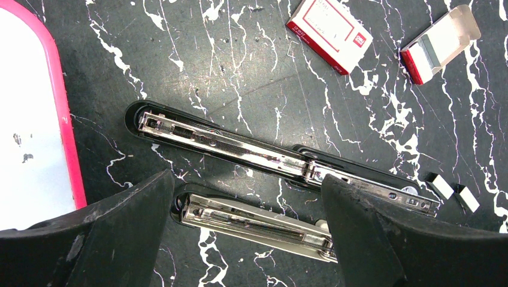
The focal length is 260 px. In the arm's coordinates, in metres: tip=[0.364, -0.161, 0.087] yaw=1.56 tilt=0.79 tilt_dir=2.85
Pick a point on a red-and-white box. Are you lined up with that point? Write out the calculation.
Red-and-white box: pixel (323, 24)
Going straight down, the gripper lands at: (229, 162)
Gap right in the image ≈ 0.081 m
Gap up in the image ≈ 0.109 m
Image right, in the arm's axes = (cos(yaw), sin(yaw)) = (cos(1.56), sin(1.56)) = (0.011, 1.000)
Image up, in the arm's axes = (-sin(yaw), cos(yaw)) = (-1.000, 0.011)
Move = gap right * image right + gap up * image up = 0.081 * (0.011, 1.000) + 0.109 * (-1.000, 0.011) = (-0.108, 0.082) m
New position = tip + move = (0.364, -0.161) + (-0.108, 0.082) = (0.256, -0.079) m
Distance to move = sqrt((-0.108)^2 + 0.082^2) = 0.136 m
Lined up (within 0.02 m)? 0.136 >= 0.02, so no
